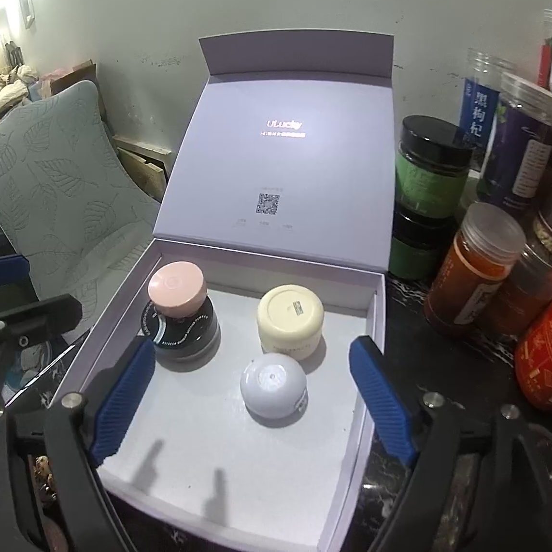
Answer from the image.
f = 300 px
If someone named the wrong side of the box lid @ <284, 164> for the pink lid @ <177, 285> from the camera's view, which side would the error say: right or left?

right

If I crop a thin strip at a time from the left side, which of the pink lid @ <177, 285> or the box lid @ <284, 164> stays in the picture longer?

the box lid

